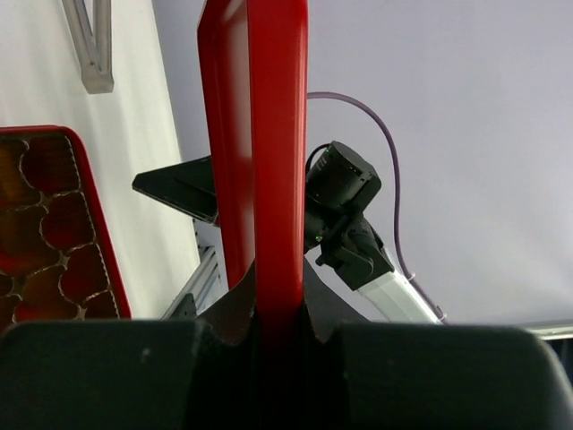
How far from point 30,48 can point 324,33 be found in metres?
0.534

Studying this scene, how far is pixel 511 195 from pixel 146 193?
0.767 meters

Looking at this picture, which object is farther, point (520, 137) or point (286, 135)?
point (520, 137)

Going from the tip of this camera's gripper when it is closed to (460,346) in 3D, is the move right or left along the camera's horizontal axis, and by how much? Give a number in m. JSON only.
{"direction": "right", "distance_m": 0.020}

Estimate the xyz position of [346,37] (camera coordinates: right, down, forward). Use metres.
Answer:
(0.118, -0.356, 0.691)

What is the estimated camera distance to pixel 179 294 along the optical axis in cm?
58.8

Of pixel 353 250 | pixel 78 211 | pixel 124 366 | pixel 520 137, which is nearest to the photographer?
pixel 124 366

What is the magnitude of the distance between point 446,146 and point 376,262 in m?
0.452

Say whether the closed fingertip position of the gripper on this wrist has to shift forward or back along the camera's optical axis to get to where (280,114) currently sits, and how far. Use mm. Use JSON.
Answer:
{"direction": "back", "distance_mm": 75}

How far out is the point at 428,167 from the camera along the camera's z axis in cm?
75.7

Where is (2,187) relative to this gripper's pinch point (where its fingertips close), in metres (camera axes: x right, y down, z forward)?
(-0.175, -0.037, 0.068)

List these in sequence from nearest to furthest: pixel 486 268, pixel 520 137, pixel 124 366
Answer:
pixel 124 366
pixel 520 137
pixel 486 268

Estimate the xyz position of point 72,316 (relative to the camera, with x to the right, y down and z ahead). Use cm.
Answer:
(-15.9, 7.4, 25.7)

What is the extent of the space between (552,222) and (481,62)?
15.54 inches

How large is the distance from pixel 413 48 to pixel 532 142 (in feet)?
1.056

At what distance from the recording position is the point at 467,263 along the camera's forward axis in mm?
821

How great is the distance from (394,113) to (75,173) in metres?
0.624

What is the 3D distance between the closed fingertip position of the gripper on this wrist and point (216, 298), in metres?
0.689

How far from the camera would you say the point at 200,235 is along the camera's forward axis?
795mm

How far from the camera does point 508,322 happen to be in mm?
861

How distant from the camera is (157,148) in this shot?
0.562 meters

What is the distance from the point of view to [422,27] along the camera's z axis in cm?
67.5

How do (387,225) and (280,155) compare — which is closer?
(280,155)

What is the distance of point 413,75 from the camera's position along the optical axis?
702 mm

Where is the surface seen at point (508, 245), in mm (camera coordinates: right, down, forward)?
(508, 67, 803)

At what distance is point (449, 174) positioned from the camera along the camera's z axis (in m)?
0.759

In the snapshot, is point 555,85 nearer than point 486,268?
Yes
